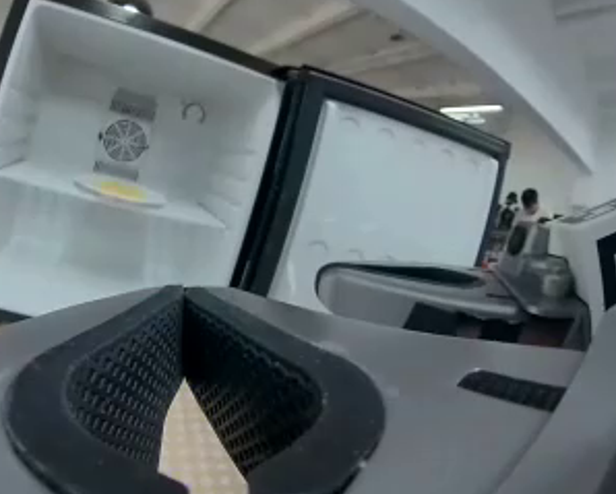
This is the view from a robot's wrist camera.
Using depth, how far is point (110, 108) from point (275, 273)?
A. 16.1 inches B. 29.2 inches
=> A
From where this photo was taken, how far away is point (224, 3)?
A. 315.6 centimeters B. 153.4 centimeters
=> A
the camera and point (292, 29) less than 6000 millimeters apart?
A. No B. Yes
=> B
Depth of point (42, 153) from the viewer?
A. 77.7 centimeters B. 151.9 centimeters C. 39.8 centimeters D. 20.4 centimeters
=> C
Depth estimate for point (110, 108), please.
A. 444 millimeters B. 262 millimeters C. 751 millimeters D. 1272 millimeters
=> A
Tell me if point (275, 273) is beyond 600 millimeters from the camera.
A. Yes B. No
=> B
